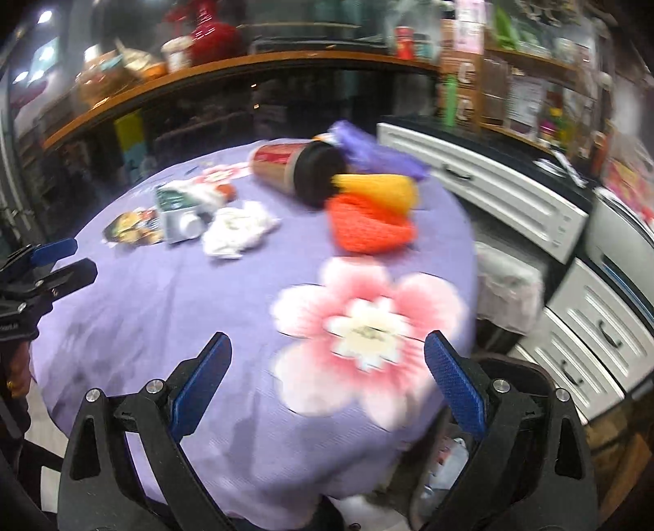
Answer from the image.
For this image, determine the depth of the lined bin at (x=507, y=282). Give it in centimeters.
About 56.2 centimetres from the camera.
How far is point (x=219, y=272) from point (x=323, y=308), in centimeters?
Roughly 11.9 centimetres.
Find the distance between point (x=327, y=235) and the camera. Give it in centimeters.
About 28.1 centimetres from the camera.
Distance of point (x=219, y=272) from the lens, in centimeters?
24.3 centimetres or so.
Where along the depth axis is point (x=254, y=246), counting from the camera, in centimeters?
27.4 centimetres, roughly.
